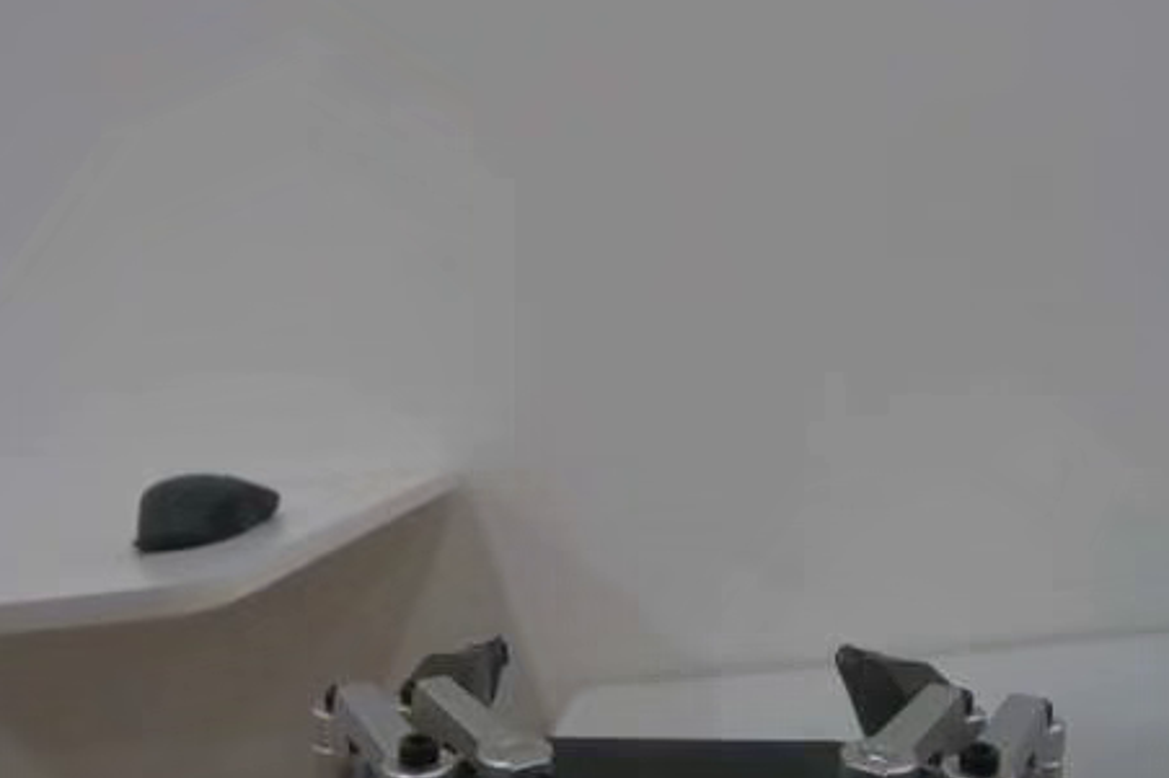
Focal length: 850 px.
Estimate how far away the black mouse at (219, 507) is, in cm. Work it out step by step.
Real size ≈ 8.3 cm
Endpoints: (142, 518), (277, 499)
Size in the image = √((277 − 142)² + (518 − 499)²) = 136 px
Distance from the camera = focal length × real size / size in the image = 850 × 8.3 / 136 = 51.9 cm
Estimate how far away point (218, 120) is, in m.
0.69
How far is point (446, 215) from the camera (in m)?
0.69
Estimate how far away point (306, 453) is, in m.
0.74
